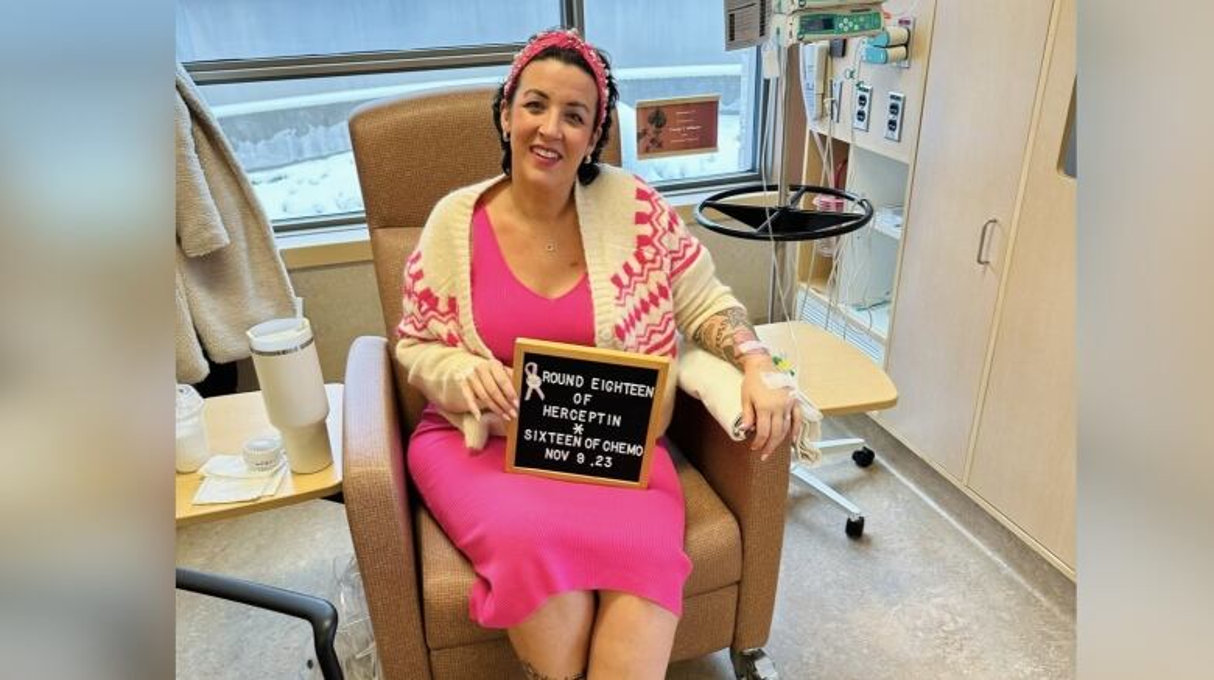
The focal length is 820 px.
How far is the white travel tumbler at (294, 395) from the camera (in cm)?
123.1
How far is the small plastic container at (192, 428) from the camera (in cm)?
125.5
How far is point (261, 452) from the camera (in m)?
1.276
